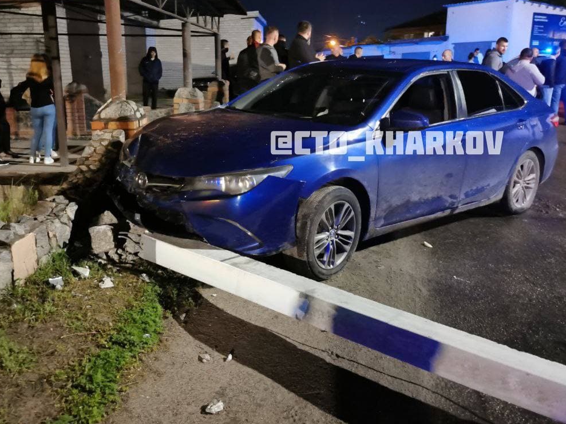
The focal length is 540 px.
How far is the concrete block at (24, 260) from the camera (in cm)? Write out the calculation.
Opposite edges: (21, 237), (25, 279)
True span: about 30.3 cm
Span in the image = sqrt((25 - 21)^2 + (279 - 237)^2) = 42 px
Depth = focal length * true span / span in the image = 540 * 30.3 / 42 = 389.6 cm
